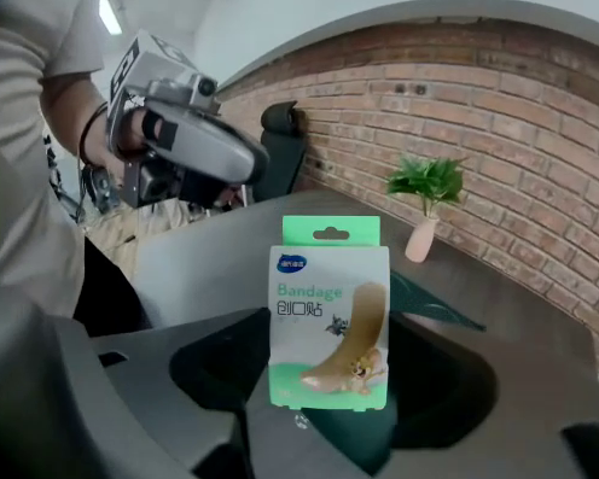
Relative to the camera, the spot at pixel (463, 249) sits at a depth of 444 millimetres.
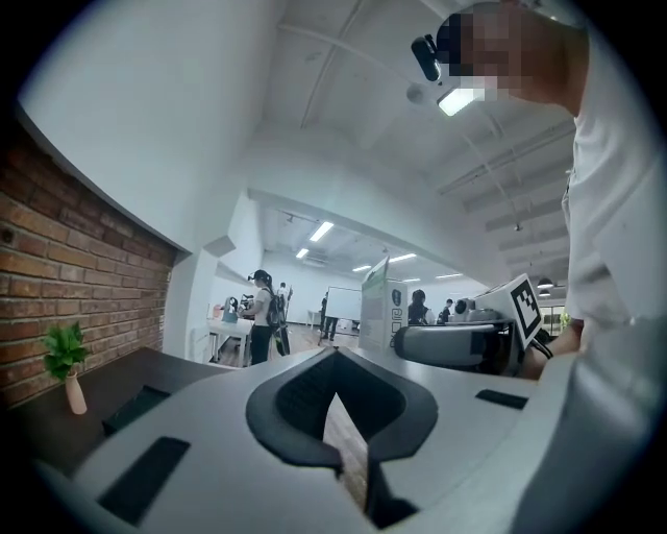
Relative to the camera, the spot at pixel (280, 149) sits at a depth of 1453 millimetres.
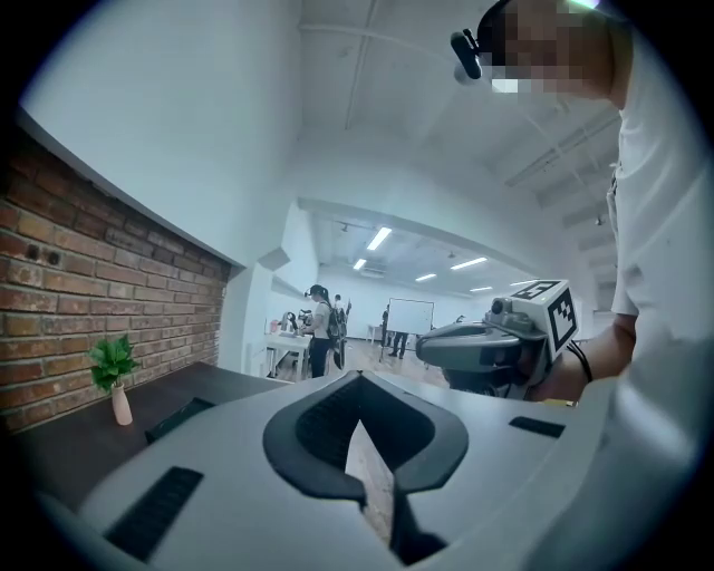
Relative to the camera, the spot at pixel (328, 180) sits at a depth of 1461 millimetres.
